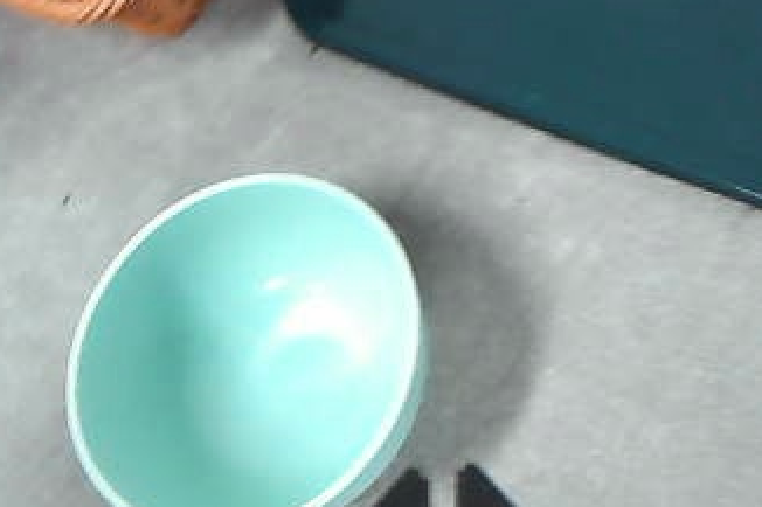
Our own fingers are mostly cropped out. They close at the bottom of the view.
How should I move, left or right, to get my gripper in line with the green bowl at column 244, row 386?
Left for the green bowl.

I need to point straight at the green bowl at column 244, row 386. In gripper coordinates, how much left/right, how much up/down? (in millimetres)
Shift 69 millimetres to the left and 109 millimetres down.

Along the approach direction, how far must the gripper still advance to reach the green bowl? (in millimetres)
Close to 227 millimetres.

